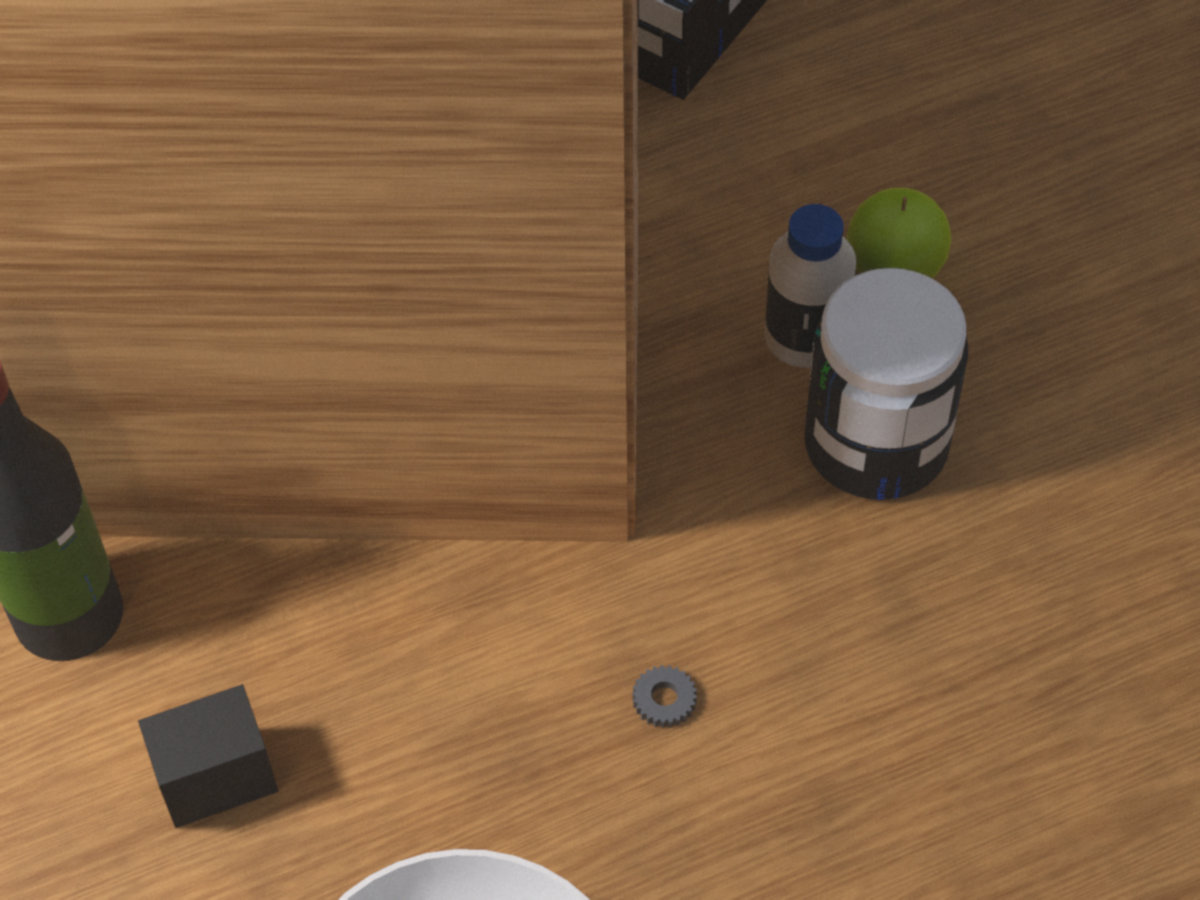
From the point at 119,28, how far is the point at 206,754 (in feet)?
1.278

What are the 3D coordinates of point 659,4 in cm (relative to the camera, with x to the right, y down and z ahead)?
(3.6, -26.6, 144.1)

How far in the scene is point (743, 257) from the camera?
4.698ft

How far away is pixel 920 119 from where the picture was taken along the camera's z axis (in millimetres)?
1488

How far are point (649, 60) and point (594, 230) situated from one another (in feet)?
1.375

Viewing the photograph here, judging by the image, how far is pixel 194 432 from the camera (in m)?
1.242

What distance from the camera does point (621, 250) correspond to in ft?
3.630

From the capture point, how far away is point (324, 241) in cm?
110.5

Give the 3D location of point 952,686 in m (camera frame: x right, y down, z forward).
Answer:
(0.187, 0.125, 1.275)

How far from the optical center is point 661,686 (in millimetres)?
1276

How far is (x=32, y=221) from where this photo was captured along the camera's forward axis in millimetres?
1097

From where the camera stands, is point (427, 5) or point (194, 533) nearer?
point (427, 5)

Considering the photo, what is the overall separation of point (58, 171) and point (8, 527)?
20.0 cm

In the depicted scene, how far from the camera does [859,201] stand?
57.23 inches

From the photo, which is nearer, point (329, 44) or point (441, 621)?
point (329, 44)

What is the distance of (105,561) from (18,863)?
0.161 metres
